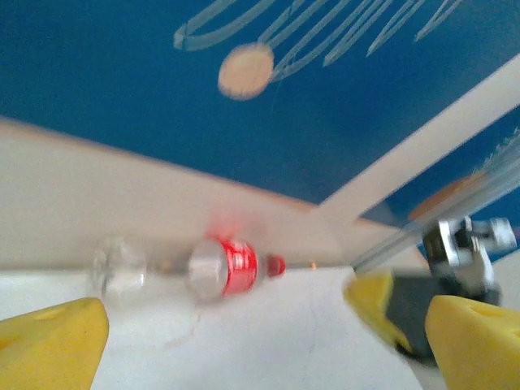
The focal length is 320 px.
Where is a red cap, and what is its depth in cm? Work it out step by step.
Location: (275, 262)
Opposite edges: (276, 255), (276, 275)
Size in pixels = 275 − 255 = 20 px
True size ≈ 2.8 cm
Depth = focal length × true size ÷ size in pixels = 320 × 2.8 ÷ 20 = 44.8 cm
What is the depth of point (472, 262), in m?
0.27
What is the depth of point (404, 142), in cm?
35.6
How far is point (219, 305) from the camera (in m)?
0.36
